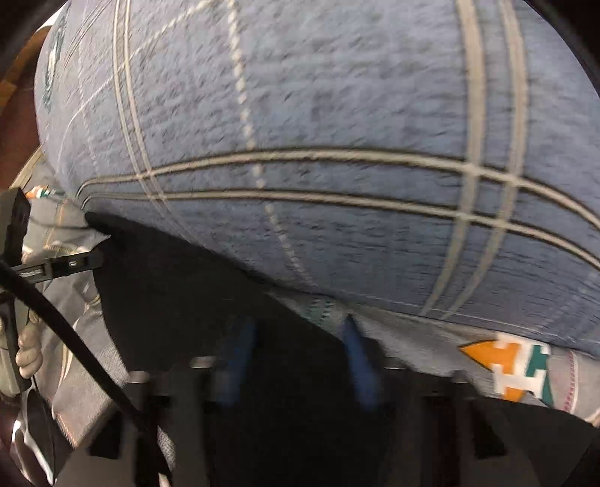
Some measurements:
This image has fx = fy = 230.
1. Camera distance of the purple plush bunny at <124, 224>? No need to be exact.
There isn't a purple plush bunny in this view.
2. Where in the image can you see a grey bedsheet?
<431, 337>
